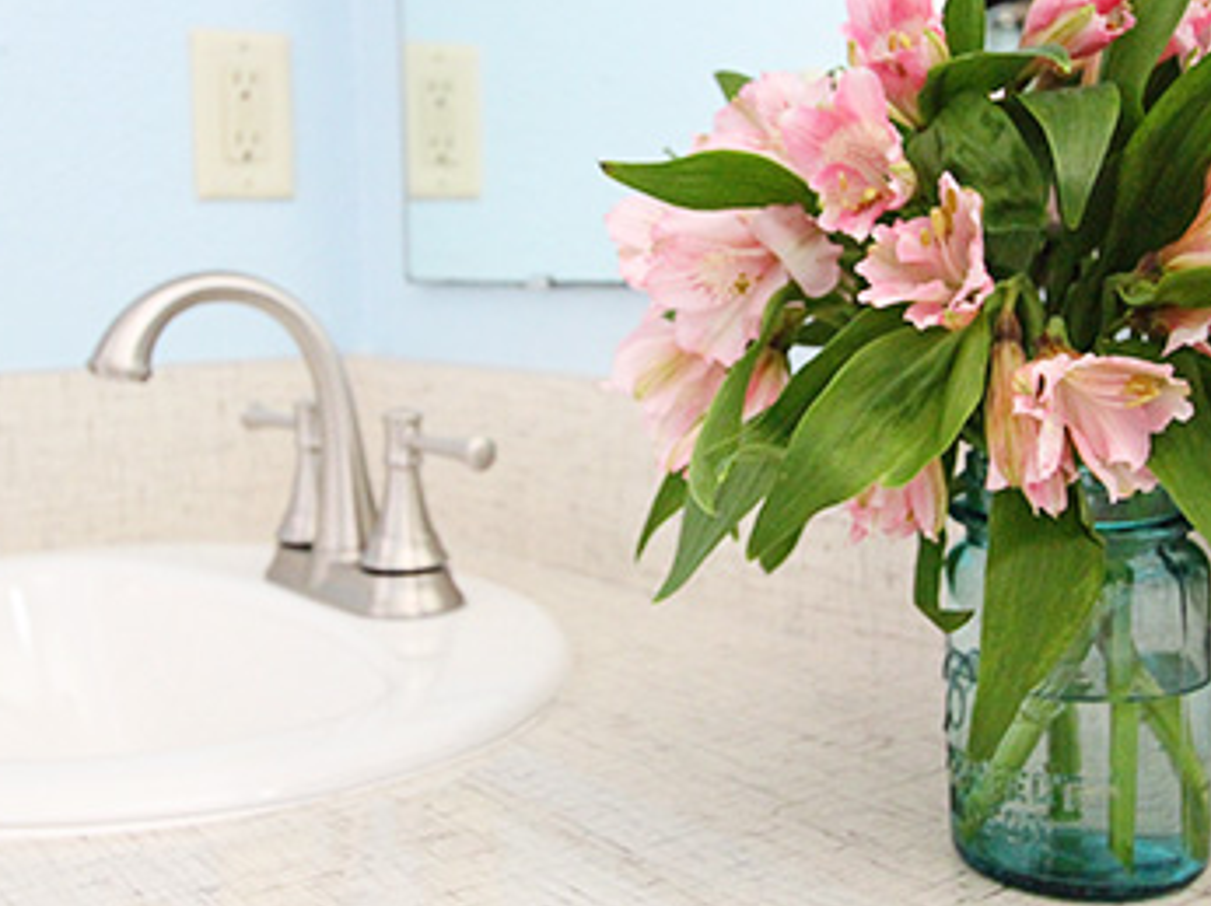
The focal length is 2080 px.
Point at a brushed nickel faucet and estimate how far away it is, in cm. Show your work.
Position in the image: (323, 459)
Endpoints: (169, 281), (446, 610)
Size in the image = √((446 − 169)² + (610 − 281)²) = 430 px
True size ≈ 21.1 cm
Distance from the camera = focal length × true size ÷ size in the image = 2080 × 21.1 ÷ 430 = 102.1 cm
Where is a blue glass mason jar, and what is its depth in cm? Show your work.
Position in the image: (1093, 718)
Endpoints: (1072, 897), (1125, 498)
Size in the image = √((1125 − 1072)² + (897 − 498)²) = 403 px
True size ≈ 13.0 cm
Distance from the camera = focal length × true size ÷ size in the image = 2080 × 13.0 ÷ 403 = 67.1 cm
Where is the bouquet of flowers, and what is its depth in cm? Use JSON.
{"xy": [1083, 292], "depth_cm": 63.7}
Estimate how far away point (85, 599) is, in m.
1.084
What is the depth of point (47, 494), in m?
1.171
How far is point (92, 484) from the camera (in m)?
1.191
